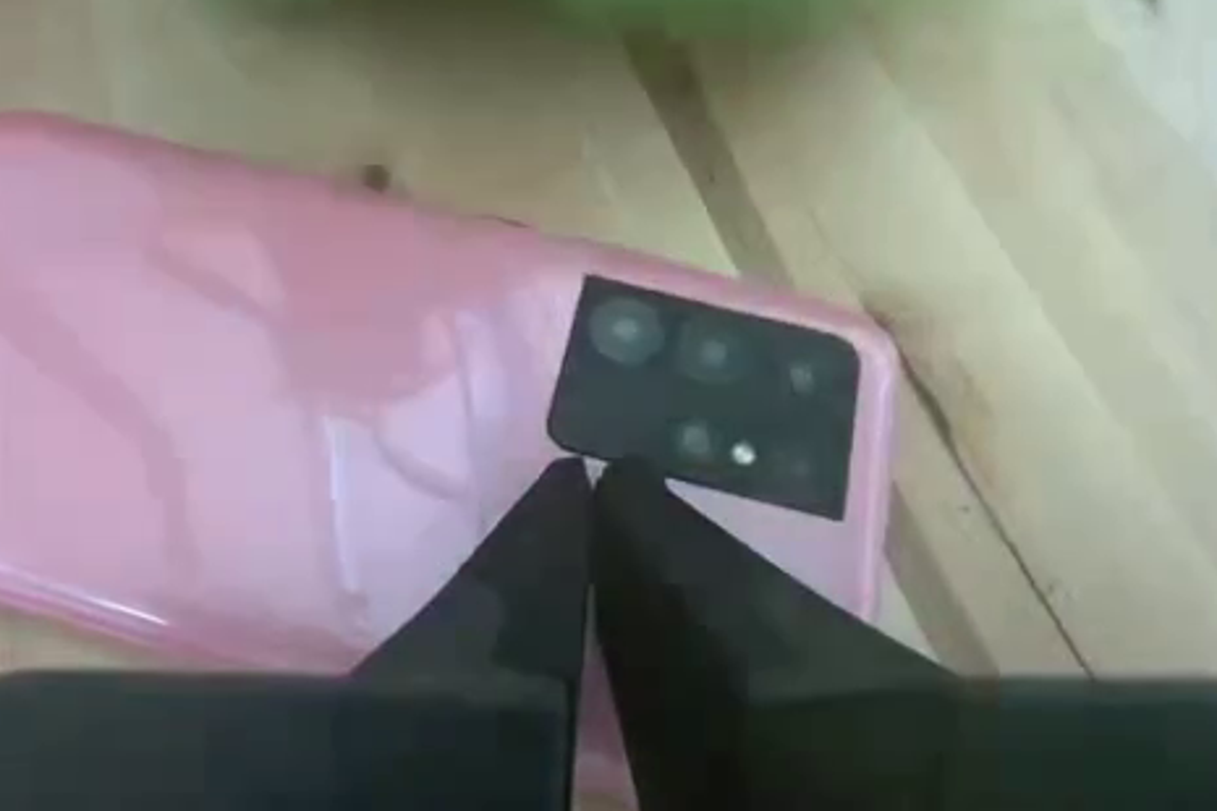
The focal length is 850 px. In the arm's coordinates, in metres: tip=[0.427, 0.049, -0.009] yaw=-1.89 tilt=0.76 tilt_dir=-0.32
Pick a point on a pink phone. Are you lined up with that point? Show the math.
Pink phone: at (286, 435)
Spot straight below the gripper: (584, 493)
Gap right in the image ≈ -0.038 m
Gap up in the image ≈ 0.006 m
Image right, in the arm's axes = (cos(yaw), sin(yaw)) = (cos(-1.89), sin(-1.89)) = (-0.314, -0.949)
Image up, in the arm's axes = (-sin(yaw), cos(yaw)) = (0.949, -0.314)
Move = gap right × image right + gap up × image up = -0.038 × (-0.314, -0.949) + 0.006 × (0.949, -0.314) = (0.018, 0.034) m
Goal = tip + move = (0.427, 0.049) + (0.018, 0.034) = (0.445, 0.083) m
Distance to move = √(0.018² + 0.034²) = 0.038 m
Lined up (within 0.02 m)? 0.038 ≥ 0.02, so no
